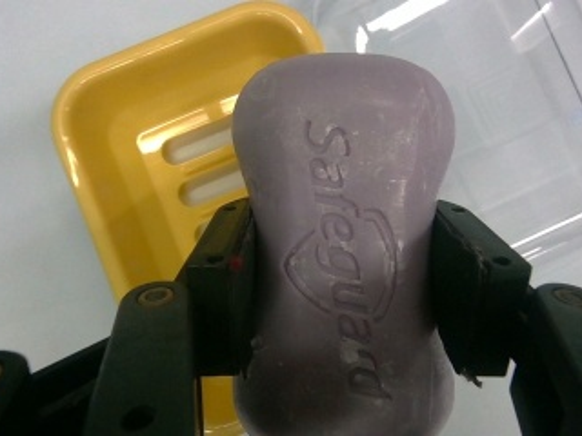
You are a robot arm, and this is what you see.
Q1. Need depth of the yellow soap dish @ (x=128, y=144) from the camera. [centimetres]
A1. 15.0 centimetres

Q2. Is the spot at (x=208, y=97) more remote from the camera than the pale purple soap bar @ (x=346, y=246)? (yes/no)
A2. yes

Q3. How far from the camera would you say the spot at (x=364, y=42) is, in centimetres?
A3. 15.9 centimetres

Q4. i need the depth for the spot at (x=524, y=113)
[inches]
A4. 6.2 inches

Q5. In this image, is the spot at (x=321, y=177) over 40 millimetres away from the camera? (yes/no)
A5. yes

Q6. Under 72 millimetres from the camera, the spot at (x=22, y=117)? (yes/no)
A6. no

